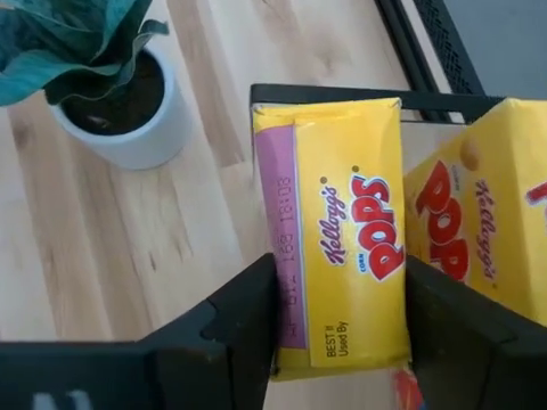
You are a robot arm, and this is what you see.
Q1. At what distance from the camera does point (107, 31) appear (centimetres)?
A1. 23.5 cm.

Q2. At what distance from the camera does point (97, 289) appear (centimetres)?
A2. 34.5 cm.

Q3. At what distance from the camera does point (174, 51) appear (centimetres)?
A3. 39.9 cm.

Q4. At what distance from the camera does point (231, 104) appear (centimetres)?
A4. 38.6 cm.

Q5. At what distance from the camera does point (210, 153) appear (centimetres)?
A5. 37.5 cm.

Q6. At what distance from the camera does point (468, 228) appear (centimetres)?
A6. 12.3 cm.

